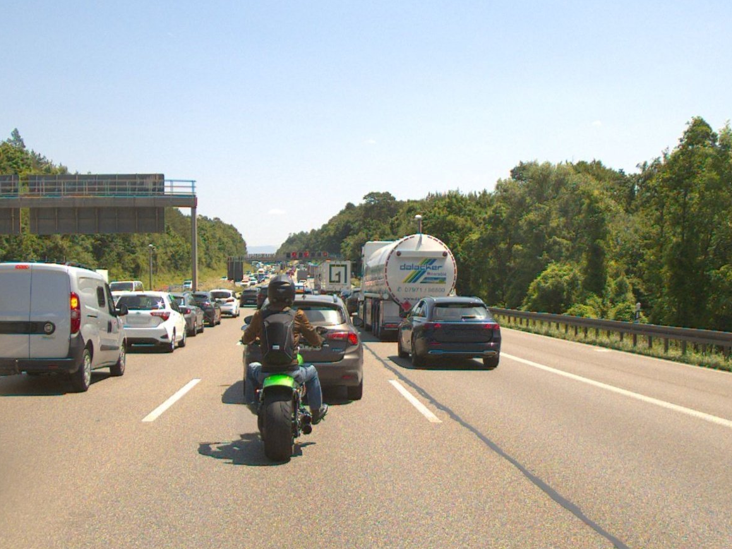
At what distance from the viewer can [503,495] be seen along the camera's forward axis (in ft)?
25.6

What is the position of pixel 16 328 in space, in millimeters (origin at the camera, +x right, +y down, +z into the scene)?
(-5106, 750, 14728)

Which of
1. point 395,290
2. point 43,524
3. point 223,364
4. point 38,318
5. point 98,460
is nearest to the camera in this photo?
point 43,524

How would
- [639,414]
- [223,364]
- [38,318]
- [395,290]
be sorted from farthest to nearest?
[395,290] → [223,364] → [38,318] → [639,414]

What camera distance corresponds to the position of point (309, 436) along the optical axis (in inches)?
373

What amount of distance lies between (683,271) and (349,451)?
46.5 metres

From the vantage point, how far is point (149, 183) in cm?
7234

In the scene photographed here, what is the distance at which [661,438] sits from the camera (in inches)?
440

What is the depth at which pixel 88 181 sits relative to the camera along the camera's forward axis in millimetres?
71398

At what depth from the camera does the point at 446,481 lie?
27.6 ft

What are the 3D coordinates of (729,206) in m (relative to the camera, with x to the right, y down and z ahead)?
(16.52, -2.95, 47.01)

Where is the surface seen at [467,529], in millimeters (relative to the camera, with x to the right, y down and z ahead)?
(668, 1608, 6765)

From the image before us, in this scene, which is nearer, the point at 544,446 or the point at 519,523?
the point at 519,523

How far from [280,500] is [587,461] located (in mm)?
3427

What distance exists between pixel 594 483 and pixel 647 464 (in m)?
1.44

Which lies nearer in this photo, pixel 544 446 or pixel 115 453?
pixel 115 453

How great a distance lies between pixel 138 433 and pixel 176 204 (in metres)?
61.5

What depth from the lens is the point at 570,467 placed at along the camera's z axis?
9.15m

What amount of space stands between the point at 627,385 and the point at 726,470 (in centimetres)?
921

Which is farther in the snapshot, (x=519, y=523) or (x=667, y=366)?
(x=667, y=366)

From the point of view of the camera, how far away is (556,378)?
19162mm

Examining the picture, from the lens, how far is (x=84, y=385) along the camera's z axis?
50.2ft

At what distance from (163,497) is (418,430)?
4.52 metres
